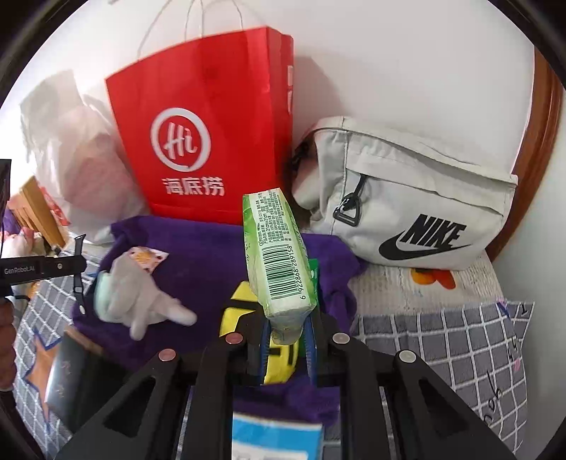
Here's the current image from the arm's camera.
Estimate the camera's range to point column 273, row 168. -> about 0.235 metres
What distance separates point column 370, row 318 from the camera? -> about 0.229 metres
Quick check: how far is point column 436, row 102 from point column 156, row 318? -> about 0.495 metres
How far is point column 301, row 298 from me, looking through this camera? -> about 0.089 metres
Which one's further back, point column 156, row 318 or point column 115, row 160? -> point column 115, row 160
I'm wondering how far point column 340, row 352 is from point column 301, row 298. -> about 0.028 metres
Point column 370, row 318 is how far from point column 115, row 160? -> about 0.457 metres
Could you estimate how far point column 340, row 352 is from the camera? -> about 0.069 metres
